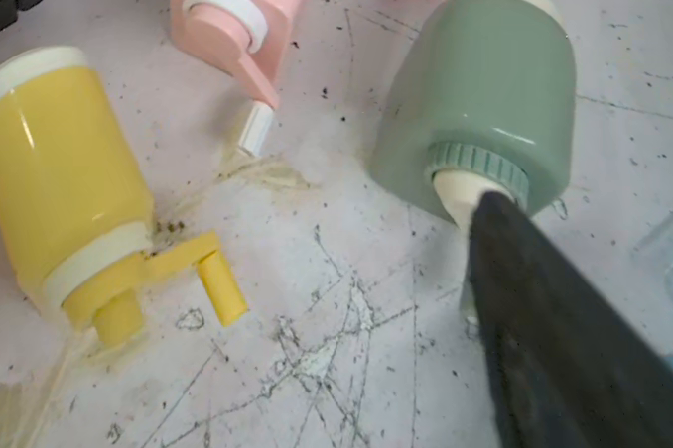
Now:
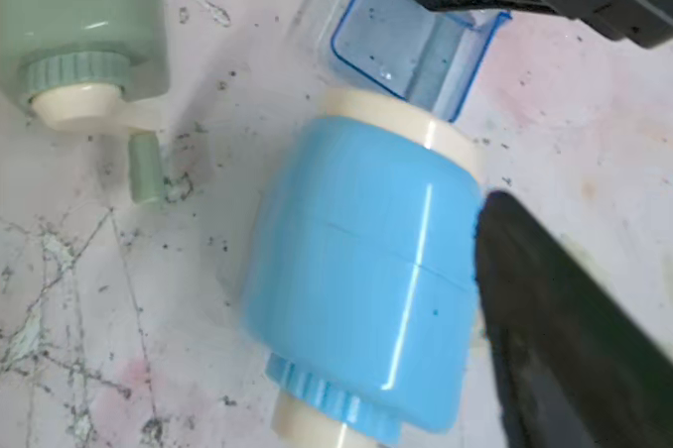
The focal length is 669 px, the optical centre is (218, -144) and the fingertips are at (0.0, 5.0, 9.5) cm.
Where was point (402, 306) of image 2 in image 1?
out of view
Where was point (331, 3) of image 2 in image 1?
out of view
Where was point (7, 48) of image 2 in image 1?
[440, 117]
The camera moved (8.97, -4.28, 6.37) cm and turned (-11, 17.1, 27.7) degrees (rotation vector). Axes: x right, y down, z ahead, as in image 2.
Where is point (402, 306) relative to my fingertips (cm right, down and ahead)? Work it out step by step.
Same point in image 1: out of view, so can't triangulate
Depth: about 15.8 cm
Right of the camera: about 4.4 cm
Down from the camera: about 10.0 cm
Offset = (right, down, depth) - fingertips = (4.4, 10.0, 15.8) - (0.0, 5.0, 9.5) = (4.4, 5.0, 6.3) cm
Between the fingers? no
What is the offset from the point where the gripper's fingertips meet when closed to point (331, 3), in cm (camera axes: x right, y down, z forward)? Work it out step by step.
Same point in image 1: out of view, so can't triangulate
Depth: about 28.1 cm
Right of the camera: about 4.7 cm
Down from the camera: about 5.8 cm
Offset = (right, down, depth) - fingertips = (4.7, 5.8, 28.1) - (0.0, 5.0, 9.5) = (4.7, 0.8, 18.6) cm
Between the fingers? no
